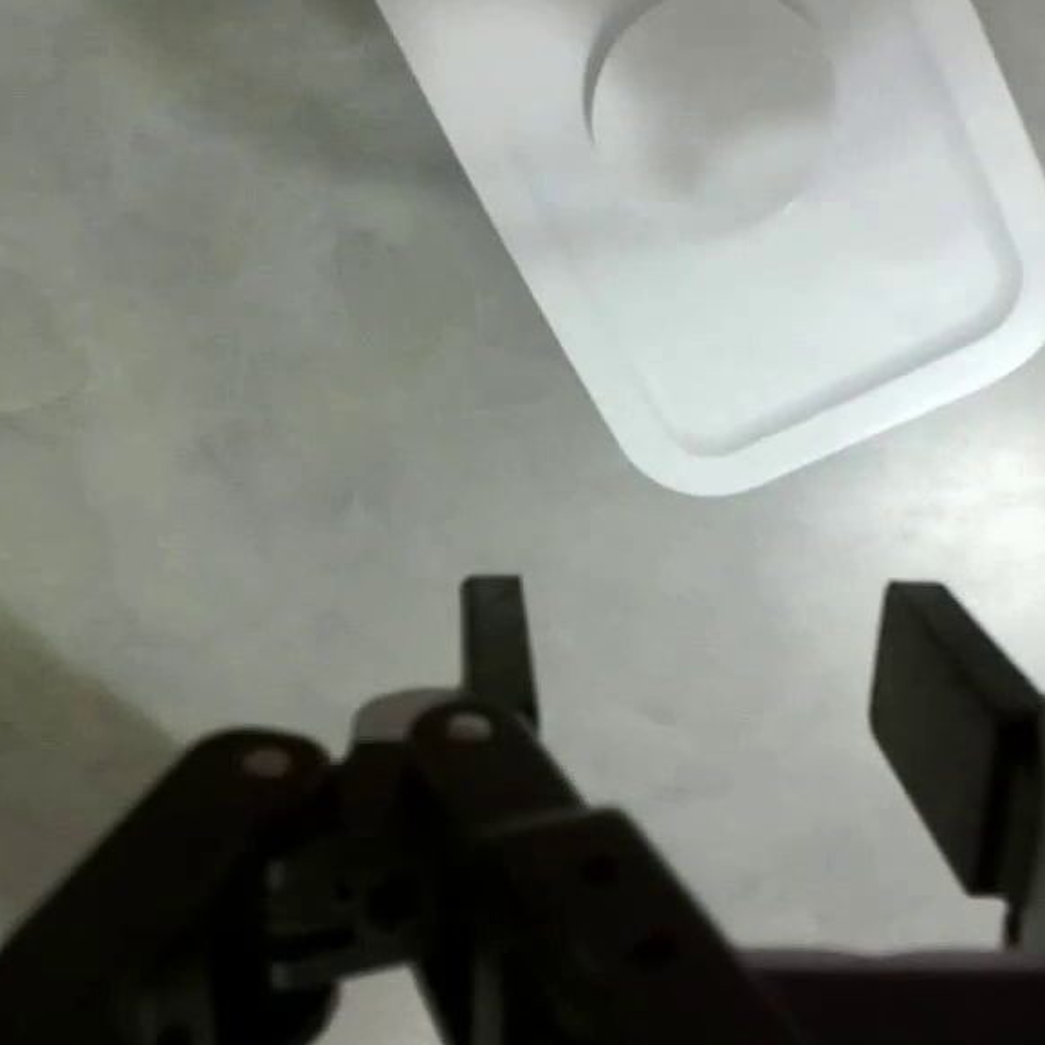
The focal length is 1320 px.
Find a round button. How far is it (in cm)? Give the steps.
Location: (712, 110)
Edge pixels: (599, 74), (827, 136)
Size in pixels = sqrt((827 - 599)^2 + (136 - 74)^2) = 236 px
Physical size ≈ 5.4 cm
Depth = focal length * physical size / size in pixels = 1320 * 5.4 / 236 = 30.2 cm
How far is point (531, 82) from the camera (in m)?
0.30
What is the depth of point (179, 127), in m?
0.34
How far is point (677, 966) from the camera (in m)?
0.09
